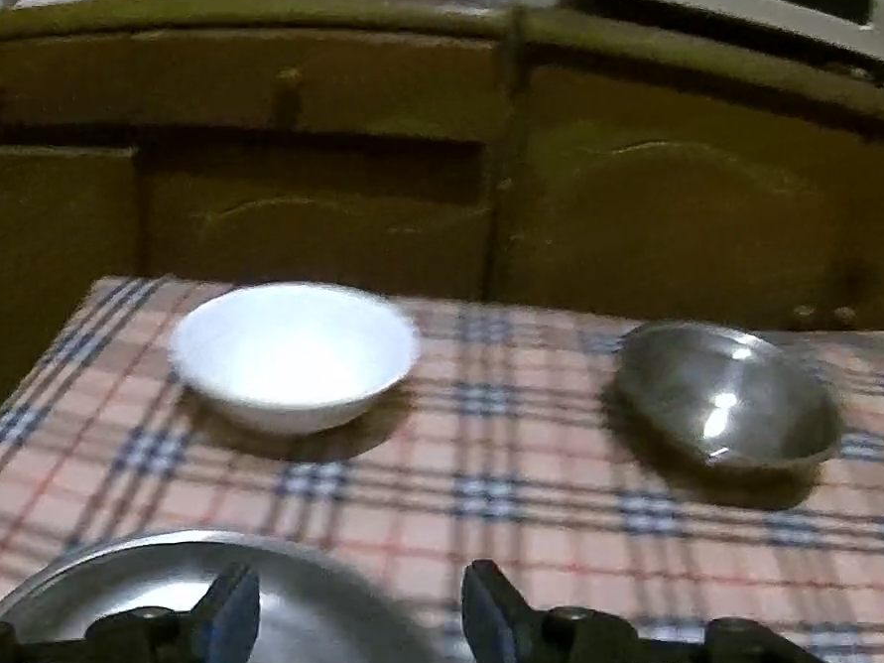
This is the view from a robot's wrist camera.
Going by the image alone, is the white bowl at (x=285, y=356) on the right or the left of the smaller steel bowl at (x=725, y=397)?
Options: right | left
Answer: left
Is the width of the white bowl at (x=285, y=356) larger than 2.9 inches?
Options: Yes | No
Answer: Yes
